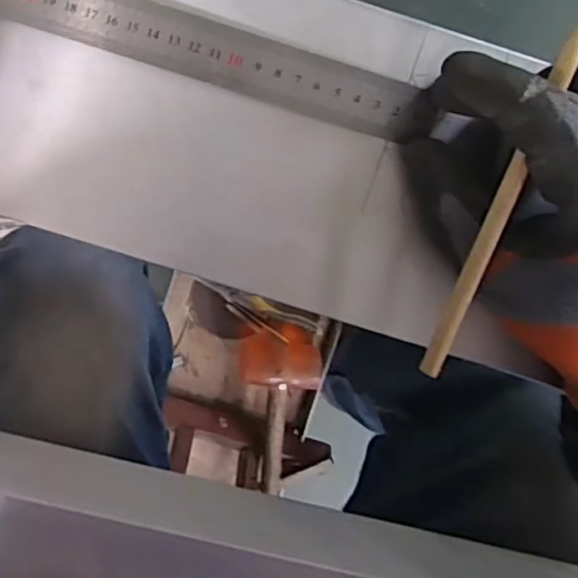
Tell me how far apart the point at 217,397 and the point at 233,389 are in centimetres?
2.7

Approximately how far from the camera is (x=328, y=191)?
0.952ft

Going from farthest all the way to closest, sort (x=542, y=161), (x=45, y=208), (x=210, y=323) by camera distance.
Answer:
(x=210, y=323), (x=45, y=208), (x=542, y=161)

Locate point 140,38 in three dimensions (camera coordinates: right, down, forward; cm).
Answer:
(-6.8, -11.5, 24.6)

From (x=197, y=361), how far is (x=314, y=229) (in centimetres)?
59.4

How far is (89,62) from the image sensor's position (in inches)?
9.72

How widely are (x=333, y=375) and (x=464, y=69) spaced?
0.70 metres

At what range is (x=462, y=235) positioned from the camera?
0.28 m

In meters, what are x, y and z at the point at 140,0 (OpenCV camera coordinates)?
(-0.067, -0.131, 0.239)

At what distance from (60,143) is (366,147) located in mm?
147

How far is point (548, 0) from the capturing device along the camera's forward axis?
829mm

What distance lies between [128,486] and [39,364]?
9.5 cm

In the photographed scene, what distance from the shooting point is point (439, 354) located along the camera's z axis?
0.29 m

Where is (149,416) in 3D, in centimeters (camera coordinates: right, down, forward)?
(-10.8, 9.2, 45.3)

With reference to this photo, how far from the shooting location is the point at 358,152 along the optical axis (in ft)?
0.94

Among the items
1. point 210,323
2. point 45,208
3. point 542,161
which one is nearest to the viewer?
point 542,161

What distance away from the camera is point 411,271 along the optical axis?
338mm

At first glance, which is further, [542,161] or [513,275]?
[513,275]

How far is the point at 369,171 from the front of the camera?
0.954 feet

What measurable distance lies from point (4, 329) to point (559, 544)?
1.321 ft

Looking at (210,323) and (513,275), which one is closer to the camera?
(513,275)

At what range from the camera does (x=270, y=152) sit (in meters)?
0.28
